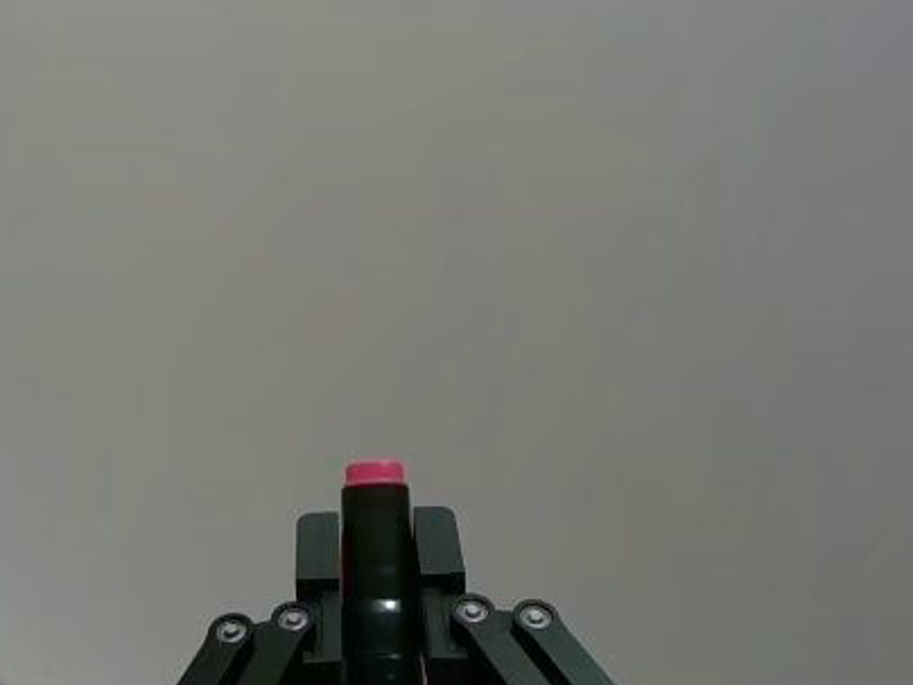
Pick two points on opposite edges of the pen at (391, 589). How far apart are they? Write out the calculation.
Actual span ≈ 1.2 cm
Edges: (342, 591), (419, 588)
Span in the image = √((419 − 342)² + (591 − 588)²) = 77 px
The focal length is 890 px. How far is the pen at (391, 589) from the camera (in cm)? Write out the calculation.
Distance from the camera = focal length × actual span / span in the image = 890 × 1.2 / 77 = 13.9 cm
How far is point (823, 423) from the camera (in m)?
0.259
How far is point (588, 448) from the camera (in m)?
0.300
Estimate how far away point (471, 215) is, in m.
0.311
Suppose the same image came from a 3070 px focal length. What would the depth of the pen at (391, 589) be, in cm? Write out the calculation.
Distance from the camera = focal length × actual span / span in the image = 3070 × 1.2 / 77 = 47.8 cm
